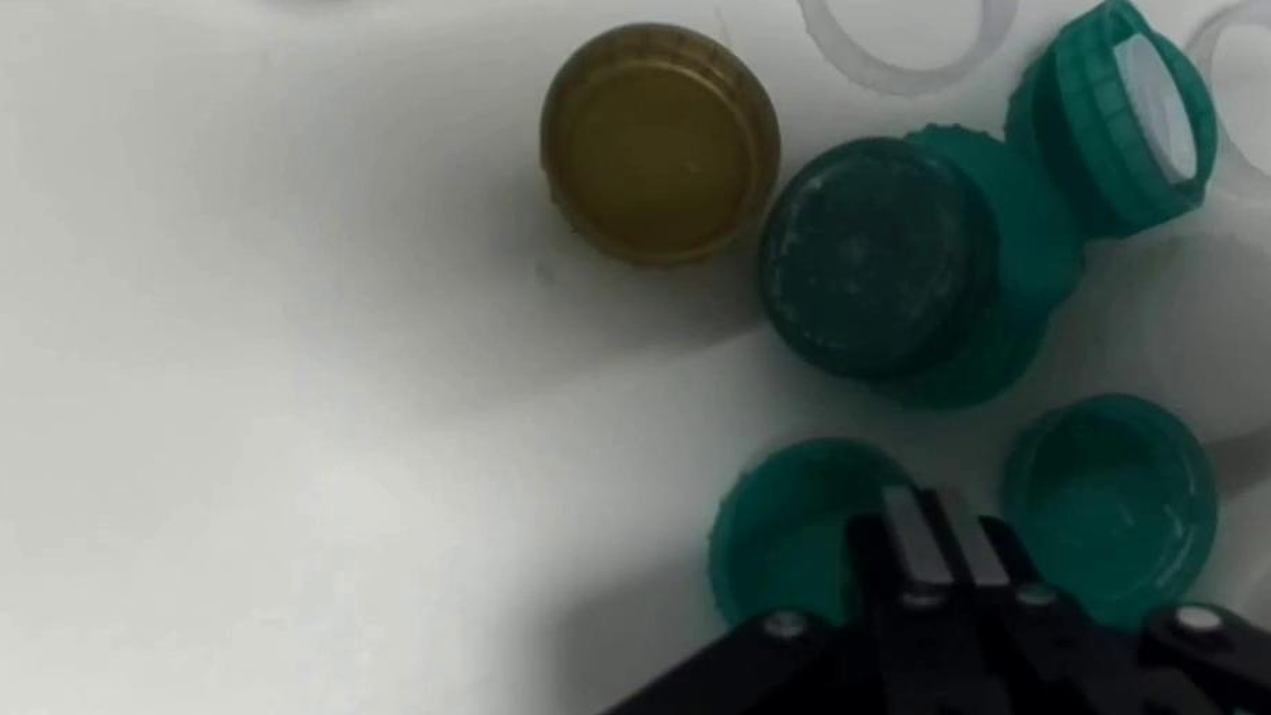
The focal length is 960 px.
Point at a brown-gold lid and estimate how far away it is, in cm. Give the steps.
Pixel: (662, 142)
Opposite edges: (660, 25), (660, 265)
Span in pixels = 265 - 25 = 240 px
Actual span ≈ 4.1 cm
Depth = focal length * actual span / span in pixels = 960 * 4.1 / 240 = 16.4 cm
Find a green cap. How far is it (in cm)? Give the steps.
Pixel: (1077, 135)
Opposite edges: (1052, 44), (1189, 210)
Span in pixels = sqrt((1189 - 1052)^2 + (210 - 44)^2) = 215 px
Actual span ≈ 3.8 cm
Depth = focal length * actual span / span in pixels = 960 * 3.8 / 215 = 17.0 cm
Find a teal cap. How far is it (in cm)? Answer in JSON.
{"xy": [1109, 494], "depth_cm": 18.1}
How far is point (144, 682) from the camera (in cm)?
14.7
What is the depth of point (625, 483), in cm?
16.6
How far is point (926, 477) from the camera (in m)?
0.178
